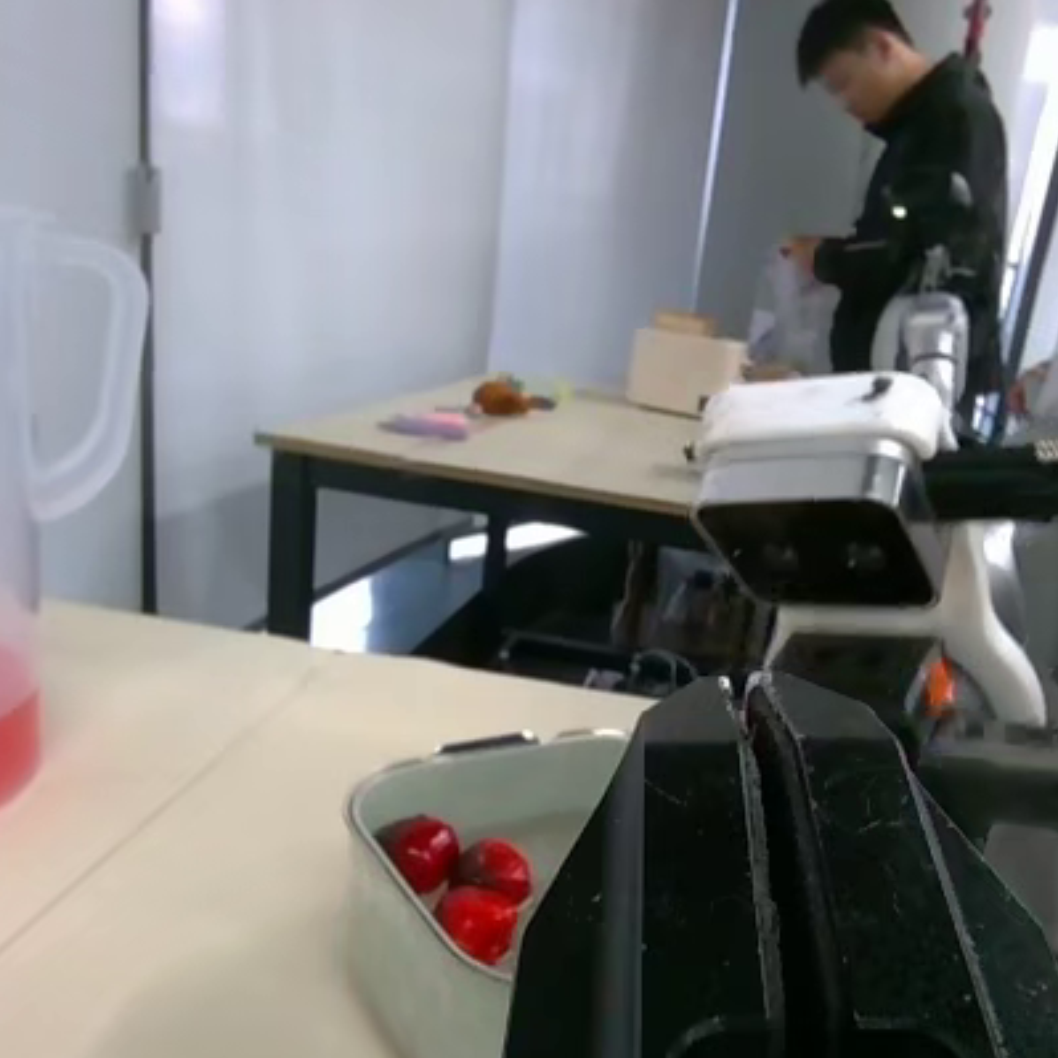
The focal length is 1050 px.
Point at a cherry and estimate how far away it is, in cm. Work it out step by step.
Position in the image: (422, 844)
Edge pixels: (406, 820), (446, 879)
Apparent span = √((446 - 406)² + (879 - 820)²) = 71 px
Physical span ≈ 2.6 cm
Distance = focal length · physical span / apparent span = 1050 · 2.6 / 71 = 38.5 cm
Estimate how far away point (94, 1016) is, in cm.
36.3
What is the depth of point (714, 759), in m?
0.075
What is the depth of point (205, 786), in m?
0.518
